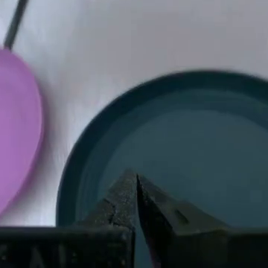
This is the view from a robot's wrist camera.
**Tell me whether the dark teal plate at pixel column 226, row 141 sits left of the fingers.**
nope

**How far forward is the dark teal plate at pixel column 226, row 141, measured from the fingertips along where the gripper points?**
~68 mm

